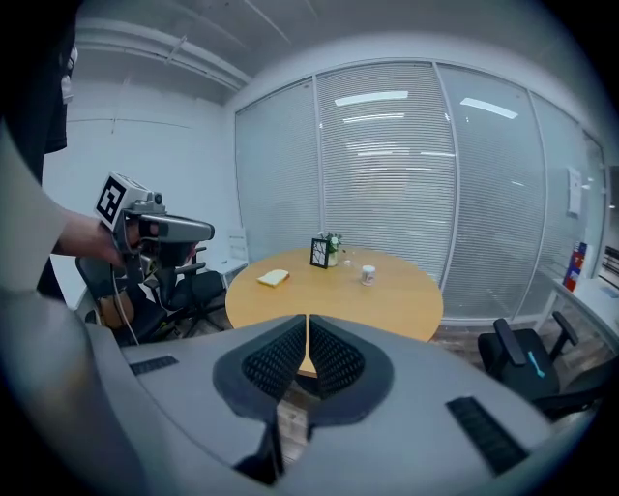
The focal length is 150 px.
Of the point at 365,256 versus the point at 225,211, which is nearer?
the point at 365,256

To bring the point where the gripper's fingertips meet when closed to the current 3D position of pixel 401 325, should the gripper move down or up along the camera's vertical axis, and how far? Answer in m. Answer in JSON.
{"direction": "down", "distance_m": 0.188}

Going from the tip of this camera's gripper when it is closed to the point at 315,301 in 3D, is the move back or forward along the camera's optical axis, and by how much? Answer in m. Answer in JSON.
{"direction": "forward", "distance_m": 0.404}

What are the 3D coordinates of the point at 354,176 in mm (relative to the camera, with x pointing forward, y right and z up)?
(1111, 359, 556)

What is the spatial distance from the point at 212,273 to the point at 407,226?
74.72 inches

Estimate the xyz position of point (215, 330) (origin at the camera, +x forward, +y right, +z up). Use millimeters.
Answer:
(1139, -920, -831)

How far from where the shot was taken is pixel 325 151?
1.139m

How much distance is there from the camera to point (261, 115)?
1273 millimetres

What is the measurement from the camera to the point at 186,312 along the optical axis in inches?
42.51

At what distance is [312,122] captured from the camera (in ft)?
3.604

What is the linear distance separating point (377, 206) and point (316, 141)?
2.554 feet

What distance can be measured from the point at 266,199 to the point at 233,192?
0.543m

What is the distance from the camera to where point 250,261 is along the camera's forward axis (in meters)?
1.858

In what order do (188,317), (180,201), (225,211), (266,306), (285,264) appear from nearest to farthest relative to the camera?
(266,306), (285,264), (188,317), (180,201), (225,211)

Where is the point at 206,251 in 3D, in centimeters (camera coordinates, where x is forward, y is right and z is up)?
(155.8, -126.8, -8.3)

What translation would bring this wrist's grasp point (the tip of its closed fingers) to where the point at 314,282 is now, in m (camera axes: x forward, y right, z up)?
(0.539, 0.025, -0.118)

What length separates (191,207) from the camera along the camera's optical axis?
1.328 m

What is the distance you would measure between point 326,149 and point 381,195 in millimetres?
608

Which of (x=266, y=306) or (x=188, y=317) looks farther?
(x=188, y=317)

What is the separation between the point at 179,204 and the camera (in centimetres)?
121.4

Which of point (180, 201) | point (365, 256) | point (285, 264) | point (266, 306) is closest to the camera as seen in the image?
point (266, 306)

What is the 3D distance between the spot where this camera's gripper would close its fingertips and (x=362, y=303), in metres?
0.449

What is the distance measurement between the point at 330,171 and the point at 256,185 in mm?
846

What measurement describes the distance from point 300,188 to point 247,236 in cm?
94.8

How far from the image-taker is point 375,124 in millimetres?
916

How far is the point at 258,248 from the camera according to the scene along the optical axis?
173.4 centimetres

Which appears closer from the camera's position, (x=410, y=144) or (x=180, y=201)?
(x=410, y=144)
